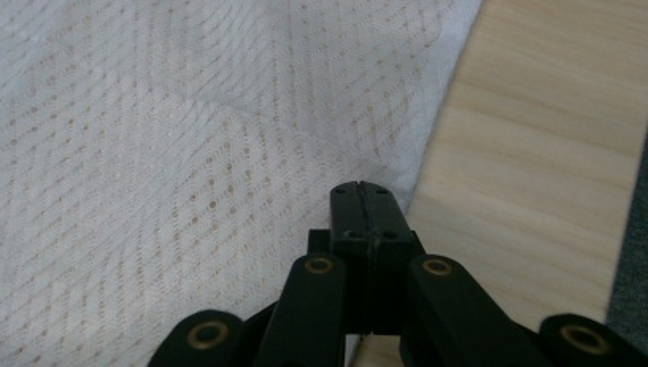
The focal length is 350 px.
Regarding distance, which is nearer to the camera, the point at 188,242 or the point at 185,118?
the point at 188,242

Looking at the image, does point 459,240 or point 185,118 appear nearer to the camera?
point 459,240

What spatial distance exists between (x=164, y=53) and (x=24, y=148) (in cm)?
7.9

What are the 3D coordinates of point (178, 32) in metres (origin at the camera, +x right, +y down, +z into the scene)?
(-0.072, -0.075, 0.171)

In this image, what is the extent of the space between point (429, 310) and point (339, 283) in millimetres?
17

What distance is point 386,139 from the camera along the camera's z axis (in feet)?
0.512

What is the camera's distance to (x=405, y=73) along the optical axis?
164 mm

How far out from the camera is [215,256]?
0.137 meters

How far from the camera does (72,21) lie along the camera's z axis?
0.172 metres

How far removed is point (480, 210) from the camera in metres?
0.140

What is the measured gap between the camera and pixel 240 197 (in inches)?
5.81

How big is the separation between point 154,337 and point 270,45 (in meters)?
0.136

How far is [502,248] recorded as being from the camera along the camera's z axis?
135 mm

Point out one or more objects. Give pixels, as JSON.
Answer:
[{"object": "mesh", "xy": [186, 153]}]

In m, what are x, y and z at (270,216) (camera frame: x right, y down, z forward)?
(-0.022, 0.014, 0.144)

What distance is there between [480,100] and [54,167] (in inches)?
7.76

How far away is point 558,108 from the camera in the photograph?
14.8cm
